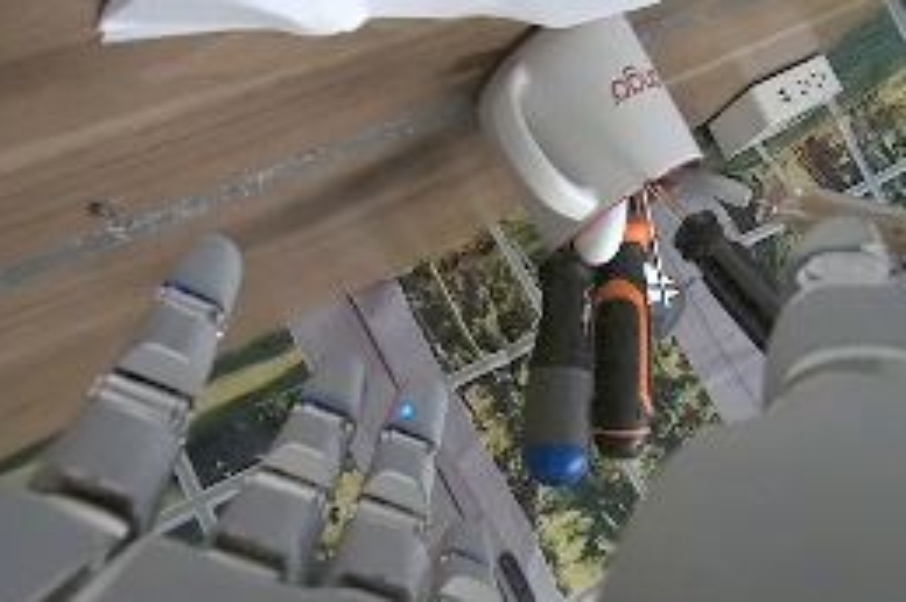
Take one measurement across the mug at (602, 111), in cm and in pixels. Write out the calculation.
Real span: about 8.7 cm
Opposite edges: (506, 162), (658, 83)
Span in pixels = sqrt((658 - 506)^2 + (162 - 83)^2) = 171 px
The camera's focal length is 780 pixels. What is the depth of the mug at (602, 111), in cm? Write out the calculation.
Depth = focal length * real span / span in pixels = 780 * 8.7 / 171 = 39.7 cm
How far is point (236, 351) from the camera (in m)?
0.610
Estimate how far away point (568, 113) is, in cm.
37.5
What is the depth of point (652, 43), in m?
0.506
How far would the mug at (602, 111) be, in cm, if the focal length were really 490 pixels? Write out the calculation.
Depth = focal length * real span / span in pixels = 490 * 8.7 / 171 = 24.9 cm
